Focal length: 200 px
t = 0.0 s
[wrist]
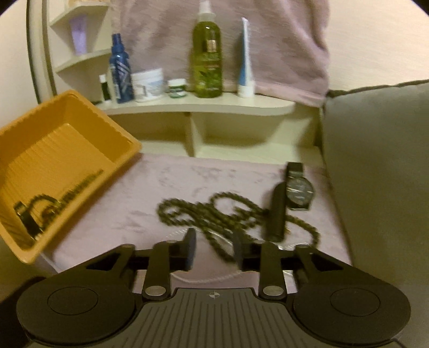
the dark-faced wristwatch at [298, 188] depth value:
10.4 inches
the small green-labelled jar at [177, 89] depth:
13.5 inches
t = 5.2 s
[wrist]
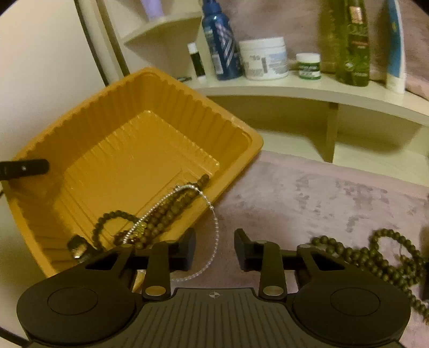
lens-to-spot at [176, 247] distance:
3.5 inches
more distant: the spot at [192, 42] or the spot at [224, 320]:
The spot at [192, 42]
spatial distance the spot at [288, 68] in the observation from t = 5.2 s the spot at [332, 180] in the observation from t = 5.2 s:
7.2 inches
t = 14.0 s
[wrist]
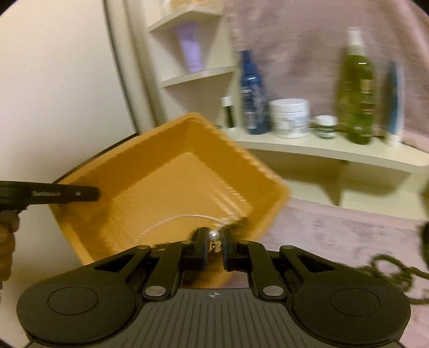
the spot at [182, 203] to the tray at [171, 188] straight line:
1.3 inches
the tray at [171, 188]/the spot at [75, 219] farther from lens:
The tray at [171, 188]
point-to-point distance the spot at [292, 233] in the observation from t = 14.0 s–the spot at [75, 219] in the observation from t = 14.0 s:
12.0 inches
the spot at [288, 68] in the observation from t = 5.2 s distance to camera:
10.1 inches
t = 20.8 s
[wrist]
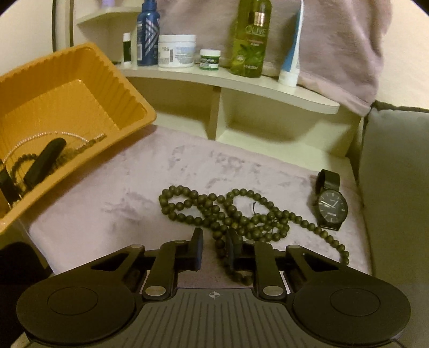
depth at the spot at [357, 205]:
8.9 inches
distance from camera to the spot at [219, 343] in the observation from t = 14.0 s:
1.4 inches
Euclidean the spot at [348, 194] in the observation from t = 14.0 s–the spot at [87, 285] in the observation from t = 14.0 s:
15.9 inches
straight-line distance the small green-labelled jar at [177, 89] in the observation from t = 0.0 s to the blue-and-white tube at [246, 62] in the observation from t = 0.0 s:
5.4 inches
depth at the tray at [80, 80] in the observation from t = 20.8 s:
10.9 inches
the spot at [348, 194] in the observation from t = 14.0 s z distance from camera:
12.5 inches
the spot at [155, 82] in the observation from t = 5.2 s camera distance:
10.3 inches
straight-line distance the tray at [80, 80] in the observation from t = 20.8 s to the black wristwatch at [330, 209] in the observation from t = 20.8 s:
17.8 inches
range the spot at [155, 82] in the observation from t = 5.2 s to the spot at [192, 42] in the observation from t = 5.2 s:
5.9 inches
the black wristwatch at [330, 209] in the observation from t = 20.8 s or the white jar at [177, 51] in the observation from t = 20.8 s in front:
The black wristwatch
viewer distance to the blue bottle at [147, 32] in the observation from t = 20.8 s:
10.7 inches
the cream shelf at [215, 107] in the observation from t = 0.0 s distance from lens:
12.1 inches
